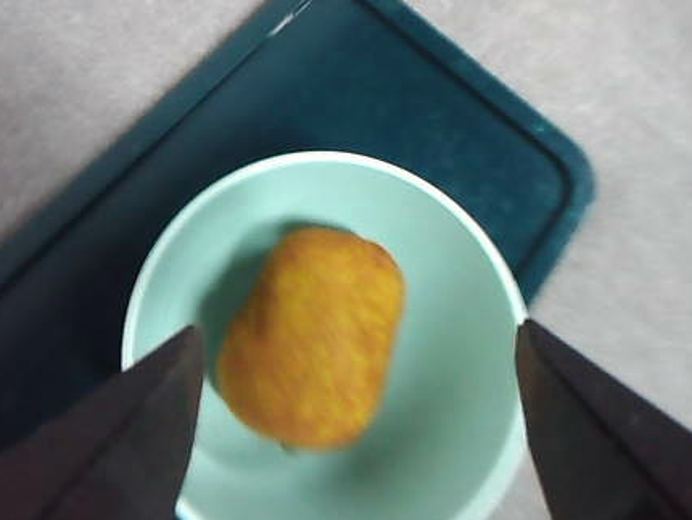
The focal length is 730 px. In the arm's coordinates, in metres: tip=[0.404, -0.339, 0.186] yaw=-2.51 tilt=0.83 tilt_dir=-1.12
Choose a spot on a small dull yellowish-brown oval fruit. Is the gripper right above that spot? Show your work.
Small dull yellowish-brown oval fruit: pixel (314, 337)
Spot straight below the gripper: (299, 424)
Gap right in the picture ≈ 0.003 m
Gap up in the picture ≈ 0.025 m
Picture right, in the arm's axes = (cos(yaw), sin(yaw)) = (cos(-2.51), sin(-2.51)) = (-0.807, -0.590)
Picture up, in the arm's axes = (-sin(yaw), cos(yaw)) = (0.590, -0.807)
Move = gap right × picture right + gap up × picture up = 0.003 × (-0.807, -0.590) + 0.025 × (0.590, -0.807) = (0.012, -0.022) m
Goal = tip + move = (0.404, -0.339) + (0.012, -0.022) = (0.416, -0.361) m
Length of the move = √(0.012² + (-0.022)²) = 0.025 m
Lined up (within 0.02 m)? 0.025 ≥ 0.02, so no
